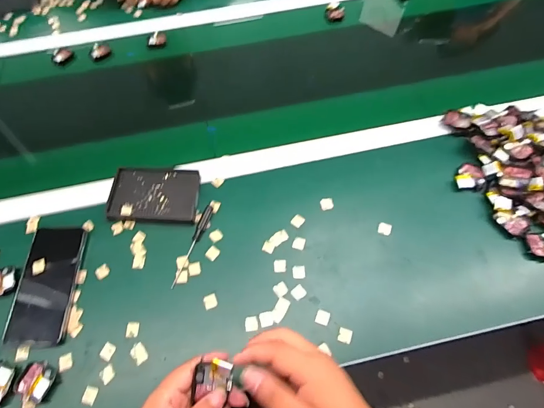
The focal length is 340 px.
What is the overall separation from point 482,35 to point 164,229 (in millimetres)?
2092

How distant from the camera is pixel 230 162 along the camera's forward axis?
574mm

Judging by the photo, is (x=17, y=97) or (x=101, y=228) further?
(x=17, y=97)

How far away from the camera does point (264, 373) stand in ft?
1.049

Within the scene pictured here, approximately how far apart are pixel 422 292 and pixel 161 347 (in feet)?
1.159

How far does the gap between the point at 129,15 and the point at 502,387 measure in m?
1.455

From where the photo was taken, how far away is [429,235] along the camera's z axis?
0.535 metres

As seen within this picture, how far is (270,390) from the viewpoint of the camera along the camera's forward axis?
315mm

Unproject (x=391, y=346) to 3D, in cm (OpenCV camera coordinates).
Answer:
(14.5, 17.8, 46.0)

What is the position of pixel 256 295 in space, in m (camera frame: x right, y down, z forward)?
(-0.024, 0.124, 0.470)

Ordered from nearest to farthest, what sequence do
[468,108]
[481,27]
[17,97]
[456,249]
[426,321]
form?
[426,321] < [456,249] < [468,108] < [17,97] < [481,27]

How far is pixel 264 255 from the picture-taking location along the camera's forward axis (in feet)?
1.631

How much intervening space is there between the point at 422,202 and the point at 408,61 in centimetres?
92.5

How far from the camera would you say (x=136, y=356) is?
421 mm

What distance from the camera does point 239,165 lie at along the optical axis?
571mm

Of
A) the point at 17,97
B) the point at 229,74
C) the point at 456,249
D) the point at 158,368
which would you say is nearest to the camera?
the point at 158,368

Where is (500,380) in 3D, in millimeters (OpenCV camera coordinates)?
(651, 509, 1111)

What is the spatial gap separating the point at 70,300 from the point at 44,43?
57.8 centimetres

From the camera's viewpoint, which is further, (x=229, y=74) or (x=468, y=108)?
(x=229, y=74)

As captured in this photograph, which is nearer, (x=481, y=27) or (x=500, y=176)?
(x=500, y=176)

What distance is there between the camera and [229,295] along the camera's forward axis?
18.43 inches

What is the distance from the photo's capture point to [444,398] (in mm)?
1108

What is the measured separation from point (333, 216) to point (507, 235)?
0.246 metres
